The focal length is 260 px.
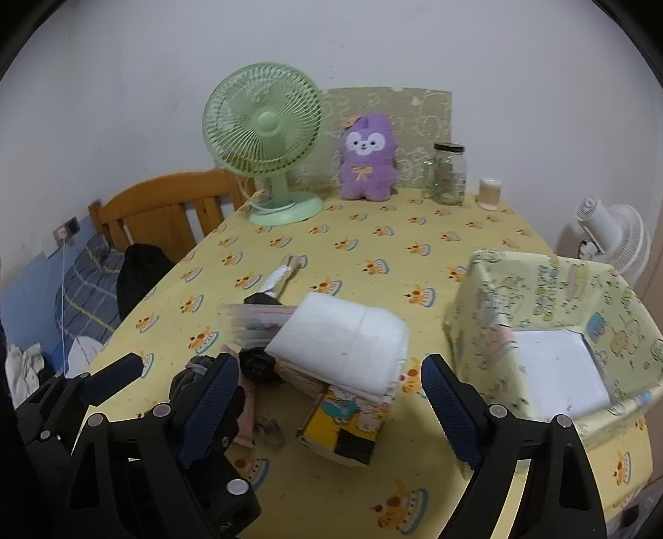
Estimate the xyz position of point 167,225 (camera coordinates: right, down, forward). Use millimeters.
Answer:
(-617, -176, 834)

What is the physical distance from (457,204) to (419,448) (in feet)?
1.775

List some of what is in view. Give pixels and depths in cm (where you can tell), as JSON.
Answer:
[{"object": "printed carton", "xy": [344, 422], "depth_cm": 14.7}, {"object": "white sheet", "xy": [559, 372]}, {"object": "clear plastic pouch", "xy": [255, 317]}]

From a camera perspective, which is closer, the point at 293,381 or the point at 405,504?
the point at 405,504

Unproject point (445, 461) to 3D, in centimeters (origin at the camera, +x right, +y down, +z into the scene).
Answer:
(8.4, 13.8, 13.7)

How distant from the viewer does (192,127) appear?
0.641 m

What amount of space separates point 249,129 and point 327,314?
0.346 meters

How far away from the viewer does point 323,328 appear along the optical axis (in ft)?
0.595

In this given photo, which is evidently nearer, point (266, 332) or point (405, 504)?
point (405, 504)

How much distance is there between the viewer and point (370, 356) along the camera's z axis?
6.47 inches

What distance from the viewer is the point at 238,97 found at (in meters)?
0.340

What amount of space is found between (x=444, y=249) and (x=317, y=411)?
0.324m

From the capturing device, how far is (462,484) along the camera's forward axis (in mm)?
118

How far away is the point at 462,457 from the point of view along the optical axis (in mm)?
62

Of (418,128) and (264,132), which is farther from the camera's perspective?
(418,128)

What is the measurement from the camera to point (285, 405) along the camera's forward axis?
0.642ft

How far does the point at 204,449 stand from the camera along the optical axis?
0.203 ft

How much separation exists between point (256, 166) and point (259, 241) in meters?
0.139
